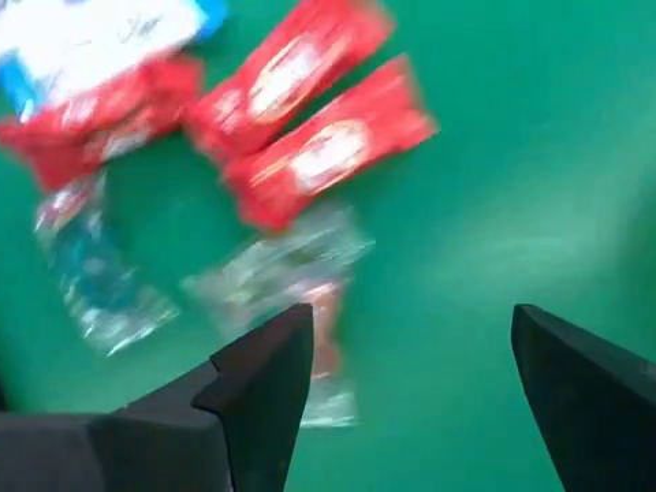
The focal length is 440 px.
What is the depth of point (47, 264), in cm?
19.3
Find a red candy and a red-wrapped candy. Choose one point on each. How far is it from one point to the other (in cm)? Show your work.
Red candy: pixel (331, 32), depth ≈ 18.1 cm
Red-wrapped candy: pixel (373, 123), depth ≈ 18.9 cm
Offset in the image plane ≈ 4.0 cm
Depth offset = 18.9 − 18.1 = 0.8 cm
Straight-line distance = √(offset in the image plane² + depth offset²) = √(4.0² + 0.8²) = 4.1 cm
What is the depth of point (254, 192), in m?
0.18
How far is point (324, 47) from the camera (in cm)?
18.0
